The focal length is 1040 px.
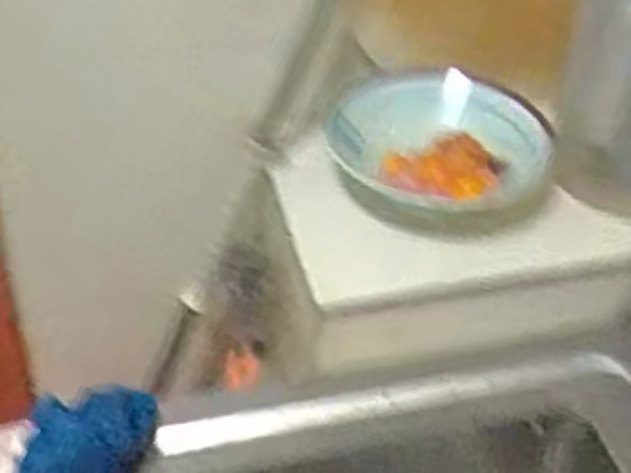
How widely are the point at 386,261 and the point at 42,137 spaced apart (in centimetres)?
48.1

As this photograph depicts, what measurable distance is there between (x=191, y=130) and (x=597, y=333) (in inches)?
18.83

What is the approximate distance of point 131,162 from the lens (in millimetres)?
1192

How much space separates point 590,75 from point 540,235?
15.0 centimetres

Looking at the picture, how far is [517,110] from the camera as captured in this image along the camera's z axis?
93.3 centimetres

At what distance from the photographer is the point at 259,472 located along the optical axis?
2.749 feet

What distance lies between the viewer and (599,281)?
895 millimetres

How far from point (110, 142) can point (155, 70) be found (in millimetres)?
142

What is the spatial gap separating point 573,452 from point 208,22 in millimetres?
518

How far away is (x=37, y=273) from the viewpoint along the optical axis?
1.325 m

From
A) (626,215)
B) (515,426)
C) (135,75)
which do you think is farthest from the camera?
(135,75)

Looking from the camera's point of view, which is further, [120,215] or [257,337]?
[120,215]

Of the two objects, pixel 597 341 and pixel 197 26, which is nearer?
pixel 597 341

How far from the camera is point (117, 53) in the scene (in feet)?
3.577

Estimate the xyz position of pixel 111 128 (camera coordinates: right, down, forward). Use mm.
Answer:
(-227, -121, 1176)

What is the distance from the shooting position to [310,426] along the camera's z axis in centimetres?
85.2

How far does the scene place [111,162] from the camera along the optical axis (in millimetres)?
1209

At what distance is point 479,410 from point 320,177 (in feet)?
0.831

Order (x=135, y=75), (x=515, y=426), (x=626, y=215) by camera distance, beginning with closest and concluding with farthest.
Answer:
(x=515, y=426) < (x=626, y=215) < (x=135, y=75)

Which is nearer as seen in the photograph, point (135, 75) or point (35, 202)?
point (135, 75)

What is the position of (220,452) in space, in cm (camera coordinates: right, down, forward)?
(-7.5, 17.2, 83.0)

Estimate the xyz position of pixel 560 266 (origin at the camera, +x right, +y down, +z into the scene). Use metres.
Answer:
(0.215, 0.026, 0.903)

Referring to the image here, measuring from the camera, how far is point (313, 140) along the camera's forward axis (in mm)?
948
